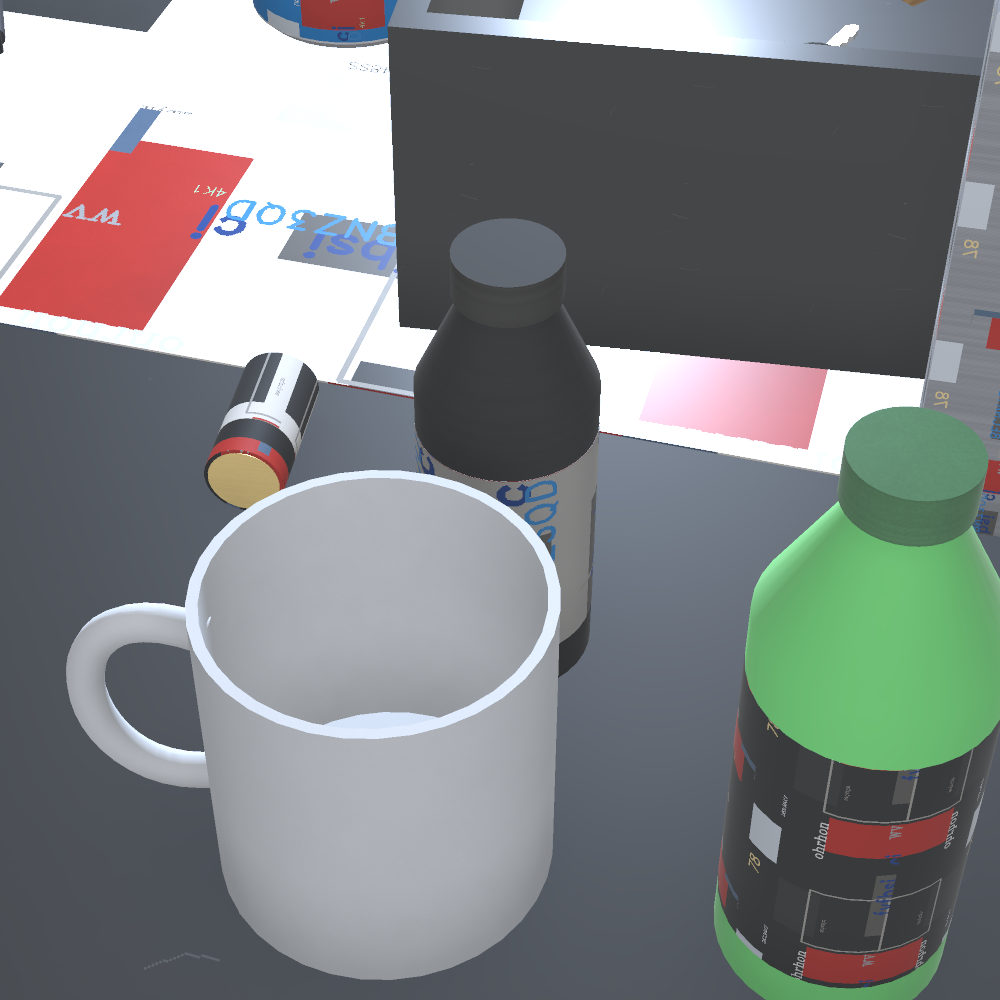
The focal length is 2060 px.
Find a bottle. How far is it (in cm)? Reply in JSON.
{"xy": [517, 401], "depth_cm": 53.6}
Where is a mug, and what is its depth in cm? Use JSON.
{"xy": [362, 650], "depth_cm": 57.5}
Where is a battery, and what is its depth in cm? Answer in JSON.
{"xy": [262, 430], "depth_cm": 65.2}
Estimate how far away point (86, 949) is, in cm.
53.9
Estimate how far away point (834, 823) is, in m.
0.47
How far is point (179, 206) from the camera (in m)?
0.79
